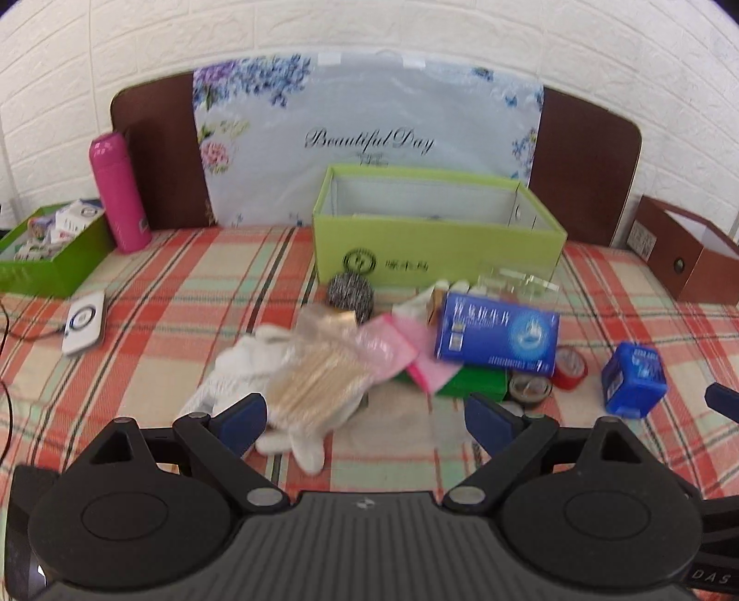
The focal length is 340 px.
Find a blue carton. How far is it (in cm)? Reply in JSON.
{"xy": [481, 330], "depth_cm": 27.1}
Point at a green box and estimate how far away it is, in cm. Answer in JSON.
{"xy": [398, 226], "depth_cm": 33.1}
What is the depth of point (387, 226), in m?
0.332
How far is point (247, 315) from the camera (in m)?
0.350
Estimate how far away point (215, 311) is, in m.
0.351
